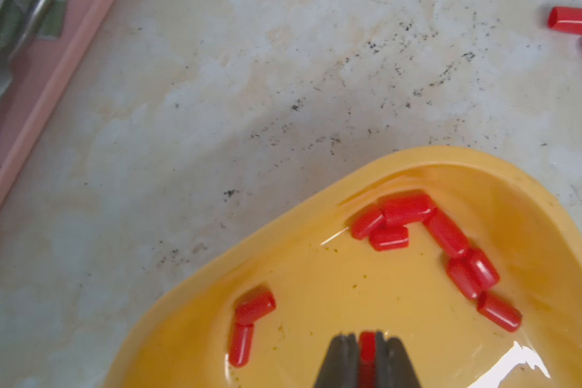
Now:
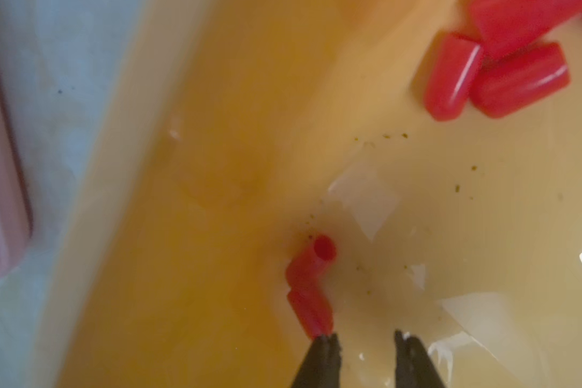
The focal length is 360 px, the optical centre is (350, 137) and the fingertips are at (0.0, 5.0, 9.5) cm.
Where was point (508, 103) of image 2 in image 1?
[383, 246]
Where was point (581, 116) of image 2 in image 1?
[411, 263]
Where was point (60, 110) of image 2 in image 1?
[74, 196]
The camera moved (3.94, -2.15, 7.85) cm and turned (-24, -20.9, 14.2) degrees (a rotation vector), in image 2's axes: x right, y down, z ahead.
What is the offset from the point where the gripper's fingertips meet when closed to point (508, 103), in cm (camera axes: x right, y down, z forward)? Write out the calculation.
Same point in image 1: (383, 246)
Lens distortion: small, but non-square pixels can throw off triangulation
Estimated depth ≈ 7.6 cm
Right of the camera = (x - centre x) · depth / focal length = (508 - 350) · 7.6 / 360 = 3.3 cm
Down from the camera = (y - centre y) · depth / focal length = (103 - 137) · 7.6 / 360 = -0.7 cm
From the fingertips = (right, down, depth) - fingertips = (3.3, -0.7, 7.6) - (0.0, 5.0, 9.5) = (3.3, -5.7, -1.9) cm
Is that point where the fingertips would close? no
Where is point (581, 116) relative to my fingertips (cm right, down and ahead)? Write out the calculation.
Same point in image 1: (411, 263)
Lens distortion: small, but non-square pixels can throw off triangulation
Estimated depth ≈ 7.6 cm
Right of the camera = (x - centre x) · depth / focal length = (581 - 350) · 7.6 / 360 = 4.9 cm
Down from the camera = (y - centre y) · depth / focal length = (116 - 137) · 7.6 / 360 = -0.4 cm
From the fingertips = (right, down, depth) - fingertips = (4.9, -0.4, 7.6) - (0.0, 5.0, 9.5) = (4.9, -5.4, -1.9) cm
Is that point where the fingertips would close? no
